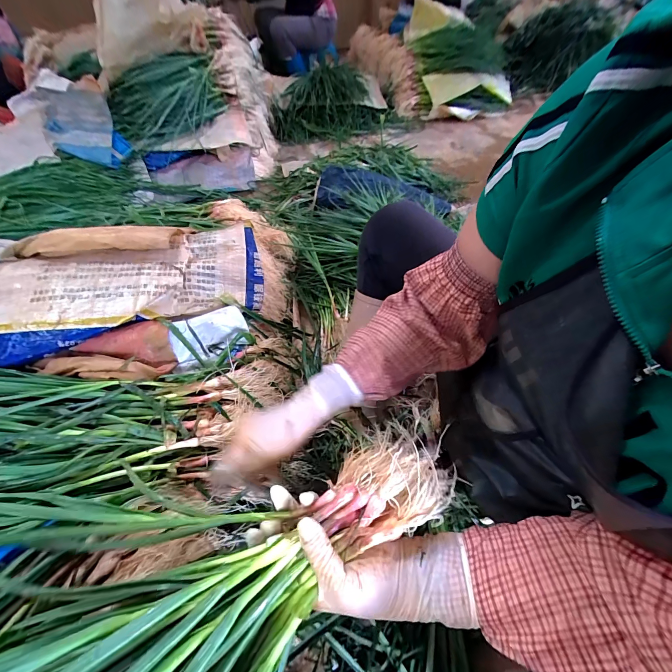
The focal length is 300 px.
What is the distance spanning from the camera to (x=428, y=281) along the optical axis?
0.346m

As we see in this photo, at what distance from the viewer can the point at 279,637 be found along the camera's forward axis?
23.9cm

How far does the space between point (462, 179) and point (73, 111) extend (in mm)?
1672

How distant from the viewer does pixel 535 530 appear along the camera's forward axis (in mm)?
272

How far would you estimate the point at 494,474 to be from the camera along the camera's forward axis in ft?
1.340

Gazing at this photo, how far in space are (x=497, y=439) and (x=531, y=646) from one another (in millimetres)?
181

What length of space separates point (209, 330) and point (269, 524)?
0.398 meters

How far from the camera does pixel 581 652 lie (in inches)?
8.40

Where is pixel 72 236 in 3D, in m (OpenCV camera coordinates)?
(-0.487, -0.185, 0.556)

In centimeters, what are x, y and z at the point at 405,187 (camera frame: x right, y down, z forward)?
(26.9, -57.5, 116.4)

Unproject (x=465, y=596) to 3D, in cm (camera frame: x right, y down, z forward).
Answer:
(10.8, 21.7, 25.1)

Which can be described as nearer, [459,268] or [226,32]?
[459,268]

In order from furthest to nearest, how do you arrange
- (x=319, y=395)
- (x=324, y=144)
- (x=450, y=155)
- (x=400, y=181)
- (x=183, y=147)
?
(x=324, y=144), (x=450, y=155), (x=183, y=147), (x=400, y=181), (x=319, y=395)

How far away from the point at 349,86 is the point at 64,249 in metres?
2.165

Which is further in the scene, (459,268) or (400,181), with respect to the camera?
(400,181)

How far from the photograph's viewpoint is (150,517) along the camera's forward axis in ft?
1.002

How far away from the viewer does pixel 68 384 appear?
451 mm

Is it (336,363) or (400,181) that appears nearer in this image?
(336,363)

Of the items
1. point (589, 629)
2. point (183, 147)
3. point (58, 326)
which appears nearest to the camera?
point (589, 629)

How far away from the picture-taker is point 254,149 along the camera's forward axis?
57.79 inches

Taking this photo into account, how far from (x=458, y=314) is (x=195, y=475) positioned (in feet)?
1.280

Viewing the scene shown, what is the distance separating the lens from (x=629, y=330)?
173 millimetres

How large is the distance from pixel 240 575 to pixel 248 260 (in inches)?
22.44
